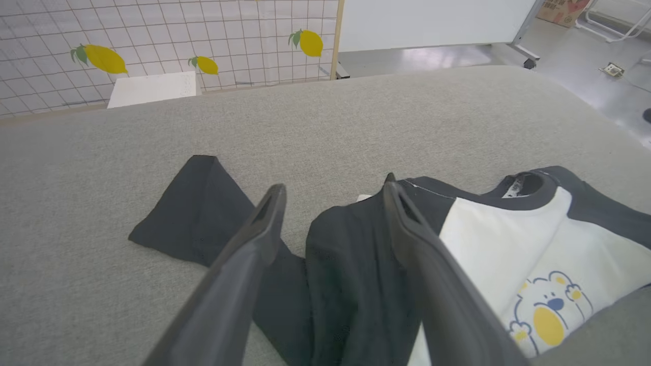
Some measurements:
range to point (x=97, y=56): 62.3 cm.
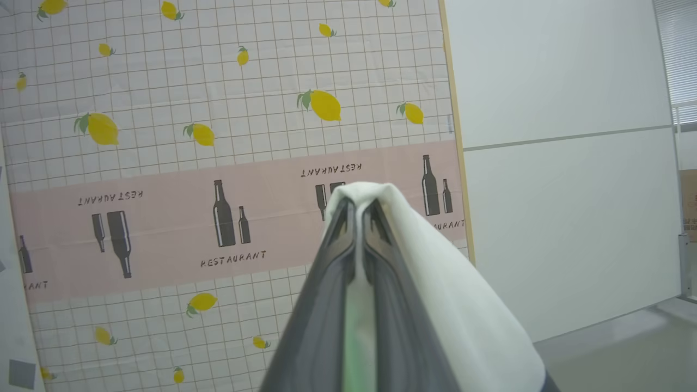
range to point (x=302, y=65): 72.0 cm.
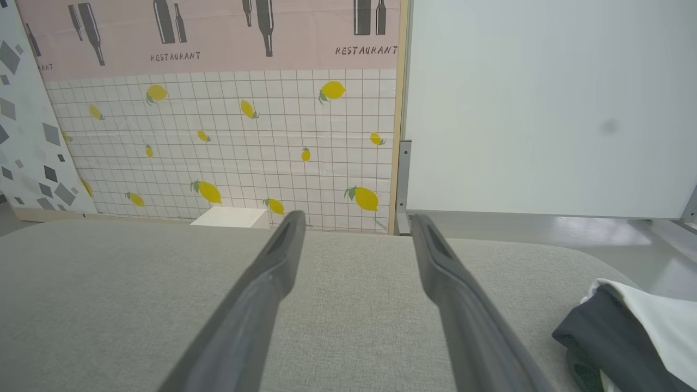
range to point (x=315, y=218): 92.6 cm.
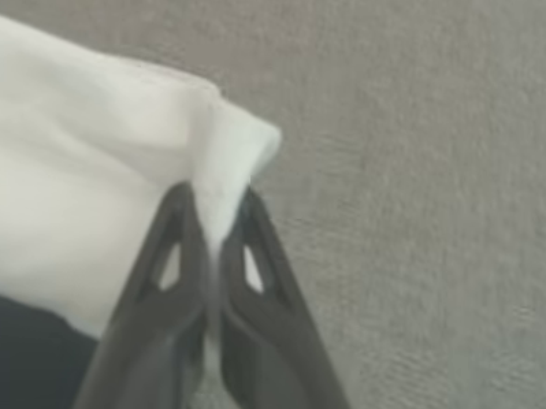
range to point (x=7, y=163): 15.1 cm.
